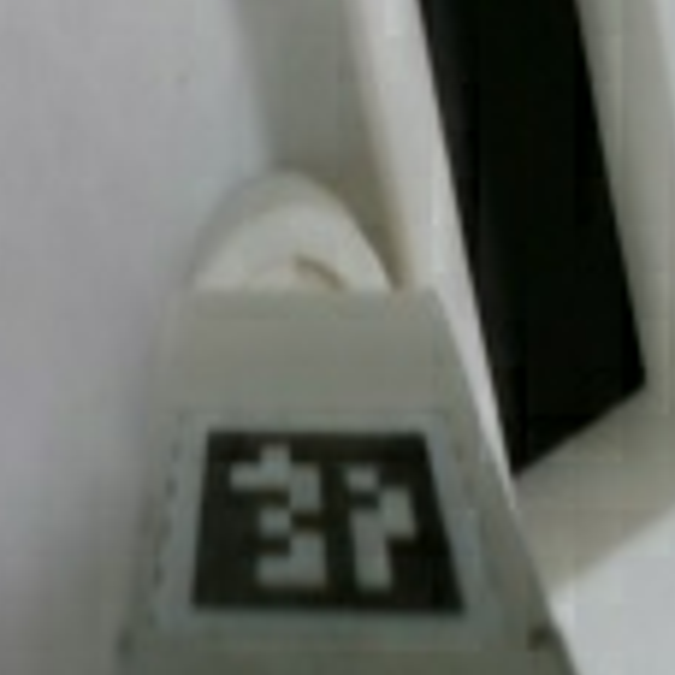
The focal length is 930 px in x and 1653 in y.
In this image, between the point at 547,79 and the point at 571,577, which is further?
the point at 547,79

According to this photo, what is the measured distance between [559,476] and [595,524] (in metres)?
0.01

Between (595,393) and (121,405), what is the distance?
7.8 cm

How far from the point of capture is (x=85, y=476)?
0.486ft

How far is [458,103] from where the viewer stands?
0.15 meters

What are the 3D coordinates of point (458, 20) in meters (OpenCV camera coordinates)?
(0.019, -0.027, 0.150)

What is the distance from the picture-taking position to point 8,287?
144 mm

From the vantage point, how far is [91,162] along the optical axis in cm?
14.4

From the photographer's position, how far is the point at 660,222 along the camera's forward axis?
138 millimetres

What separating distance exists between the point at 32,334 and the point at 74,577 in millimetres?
23

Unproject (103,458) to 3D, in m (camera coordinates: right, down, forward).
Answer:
(-0.038, 0.011, 0.148)

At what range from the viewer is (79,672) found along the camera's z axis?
15.1 centimetres

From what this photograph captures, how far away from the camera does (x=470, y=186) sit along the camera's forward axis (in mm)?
153

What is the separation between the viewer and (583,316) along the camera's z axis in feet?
0.52

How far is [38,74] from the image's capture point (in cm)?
14.2

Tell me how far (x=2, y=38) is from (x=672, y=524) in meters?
0.10

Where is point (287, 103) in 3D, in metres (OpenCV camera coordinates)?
(-0.008, -0.020, 0.145)

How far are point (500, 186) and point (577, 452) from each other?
2.7 cm
